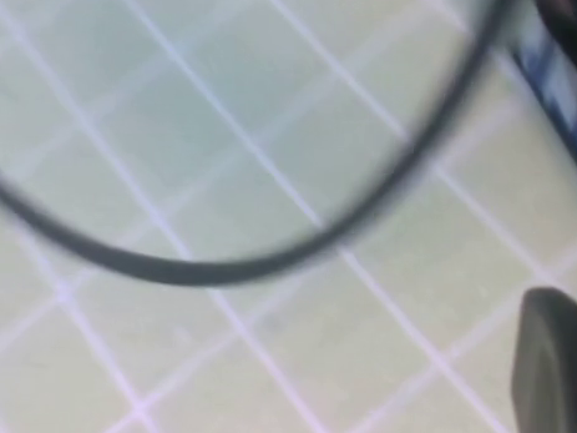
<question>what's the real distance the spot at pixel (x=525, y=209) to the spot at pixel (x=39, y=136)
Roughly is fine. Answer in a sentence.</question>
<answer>A straight line from the spot at pixel (x=525, y=209) to the spot at pixel (x=39, y=136) would be 171 mm long.</answer>
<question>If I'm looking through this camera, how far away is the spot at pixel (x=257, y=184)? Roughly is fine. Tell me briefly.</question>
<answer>The spot at pixel (x=257, y=184) sits 252 mm from the camera.</answer>
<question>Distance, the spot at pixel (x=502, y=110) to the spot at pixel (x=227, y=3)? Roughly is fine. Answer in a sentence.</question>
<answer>The distance separating the spot at pixel (x=502, y=110) and the spot at pixel (x=227, y=3) is roughly 110 mm.</answer>
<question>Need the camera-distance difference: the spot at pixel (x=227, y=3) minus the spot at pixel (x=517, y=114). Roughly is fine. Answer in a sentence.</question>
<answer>Relative to the spot at pixel (x=517, y=114), the spot at pixel (x=227, y=3) is further back by 40 mm.</answer>
